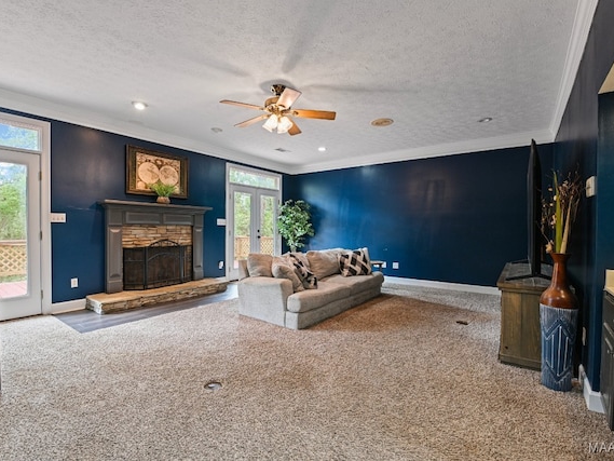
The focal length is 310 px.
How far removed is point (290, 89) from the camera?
125 inches

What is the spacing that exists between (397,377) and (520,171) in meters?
4.43

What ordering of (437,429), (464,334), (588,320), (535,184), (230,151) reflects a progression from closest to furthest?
(437,429)
(588,320)
(535,184)
(464,334)
(230,151)

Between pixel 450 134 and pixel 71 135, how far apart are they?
221 inches

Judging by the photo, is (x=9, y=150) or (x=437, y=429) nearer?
(x=437, y=429)

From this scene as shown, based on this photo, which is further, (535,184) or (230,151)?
(230,151)

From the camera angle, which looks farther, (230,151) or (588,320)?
(230,151)

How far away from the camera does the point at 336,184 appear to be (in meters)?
7.21

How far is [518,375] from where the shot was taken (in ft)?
7.99

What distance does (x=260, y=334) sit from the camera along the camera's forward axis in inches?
132

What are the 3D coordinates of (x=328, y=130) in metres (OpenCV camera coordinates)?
(0.34, -1.59, 4.91)

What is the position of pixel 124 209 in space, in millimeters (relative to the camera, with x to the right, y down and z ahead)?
(-2729, -307, 4711)

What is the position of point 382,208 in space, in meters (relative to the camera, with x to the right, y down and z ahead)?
(1.59, -0.45, 6.50)

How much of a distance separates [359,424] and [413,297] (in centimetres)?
350

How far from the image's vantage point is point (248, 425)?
6.00 feet

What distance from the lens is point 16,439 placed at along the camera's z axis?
171cm

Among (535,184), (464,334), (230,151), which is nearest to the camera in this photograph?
(535,184)

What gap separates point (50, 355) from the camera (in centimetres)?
280

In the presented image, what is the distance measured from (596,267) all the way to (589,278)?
0.26 metres

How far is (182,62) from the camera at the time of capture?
294 cm

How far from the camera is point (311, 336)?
3.28m

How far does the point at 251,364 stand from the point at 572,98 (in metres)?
3.89

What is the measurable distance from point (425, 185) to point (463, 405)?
15.1ft
